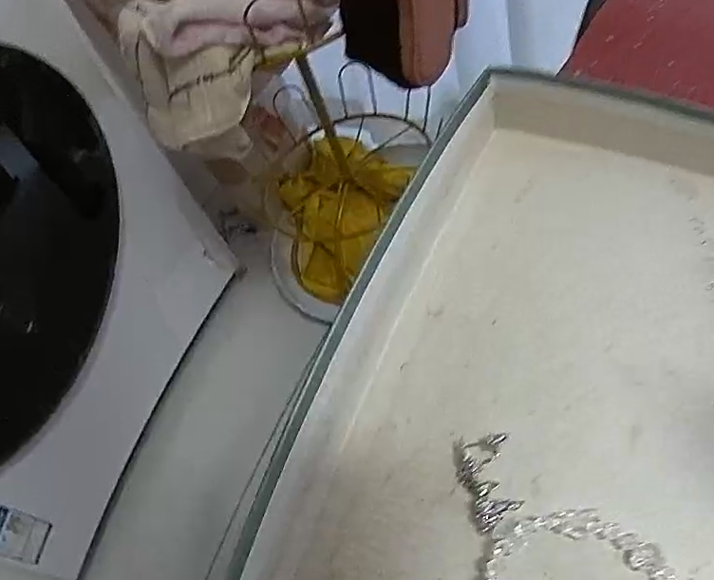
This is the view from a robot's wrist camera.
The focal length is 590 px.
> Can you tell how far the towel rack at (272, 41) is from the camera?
0.551 m
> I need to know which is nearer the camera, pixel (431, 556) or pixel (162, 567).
Pixel (431, 556)
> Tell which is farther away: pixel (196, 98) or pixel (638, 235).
Pixel (196, 98)
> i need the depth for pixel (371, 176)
0.956 m
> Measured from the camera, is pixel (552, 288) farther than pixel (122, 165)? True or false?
False
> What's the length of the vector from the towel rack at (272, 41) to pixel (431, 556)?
0.523 m
